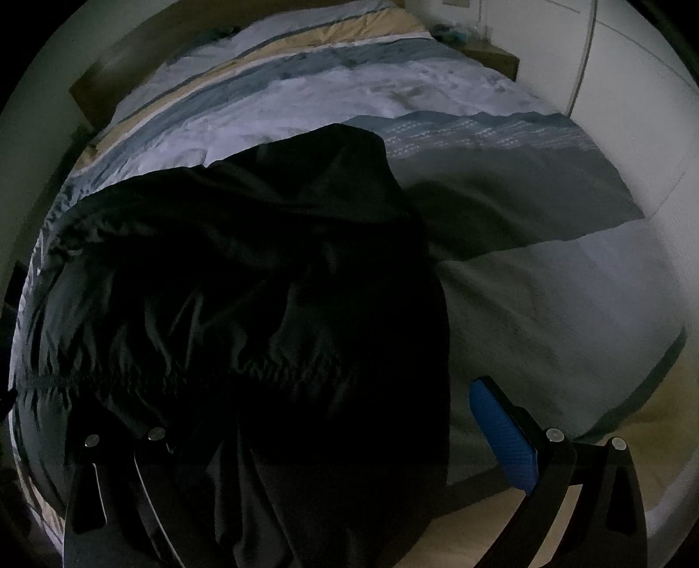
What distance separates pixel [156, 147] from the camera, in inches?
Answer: 17.4 inches
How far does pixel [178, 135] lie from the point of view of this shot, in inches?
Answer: 17.3 inches
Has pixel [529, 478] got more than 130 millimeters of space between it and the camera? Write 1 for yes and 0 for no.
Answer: 0
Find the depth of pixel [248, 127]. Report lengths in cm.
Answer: 37.6 centimeters
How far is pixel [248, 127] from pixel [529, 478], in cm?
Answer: 53.4 centimeters
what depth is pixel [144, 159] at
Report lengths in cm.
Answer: 43.2 centimeters
